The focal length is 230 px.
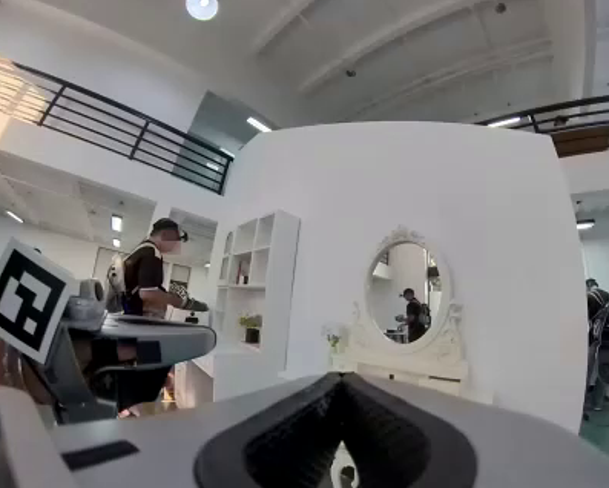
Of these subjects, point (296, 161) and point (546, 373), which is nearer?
point (546, 373)

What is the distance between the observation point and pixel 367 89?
4.670 meters

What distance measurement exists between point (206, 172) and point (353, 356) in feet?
12.871

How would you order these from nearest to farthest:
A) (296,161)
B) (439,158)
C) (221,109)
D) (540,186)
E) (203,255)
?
1. (540,186)
2. (439,158)
3. (296,161)
4. (203,255)
5. (221,109)

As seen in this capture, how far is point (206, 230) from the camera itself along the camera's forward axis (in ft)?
13.110

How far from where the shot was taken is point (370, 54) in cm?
392.5

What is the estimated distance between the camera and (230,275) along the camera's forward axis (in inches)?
88.14

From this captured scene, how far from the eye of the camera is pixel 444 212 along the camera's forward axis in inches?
43.97

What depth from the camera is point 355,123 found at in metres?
1.919

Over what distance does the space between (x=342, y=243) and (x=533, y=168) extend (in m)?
1.244

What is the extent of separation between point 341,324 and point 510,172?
4.270ft

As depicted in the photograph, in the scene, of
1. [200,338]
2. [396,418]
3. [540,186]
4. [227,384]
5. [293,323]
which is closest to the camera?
[396,418]

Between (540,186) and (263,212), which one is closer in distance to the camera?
(540,186)

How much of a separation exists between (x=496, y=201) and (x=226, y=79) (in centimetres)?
561.9

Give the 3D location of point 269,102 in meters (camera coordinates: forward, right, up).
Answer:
(5.191, -0.924, 3.409)

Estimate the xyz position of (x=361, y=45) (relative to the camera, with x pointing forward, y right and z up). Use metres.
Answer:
(3.854, 1.000, 4.100)

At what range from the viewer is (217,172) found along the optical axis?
13.174ft

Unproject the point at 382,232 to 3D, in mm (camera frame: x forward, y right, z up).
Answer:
(1377, 484, 76)

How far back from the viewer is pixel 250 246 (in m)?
2.186

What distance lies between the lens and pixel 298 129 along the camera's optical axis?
104.39 inches

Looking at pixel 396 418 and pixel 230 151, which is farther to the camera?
pixel 230 151

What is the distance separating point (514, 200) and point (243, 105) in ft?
18.487

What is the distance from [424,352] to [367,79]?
217.55 inches
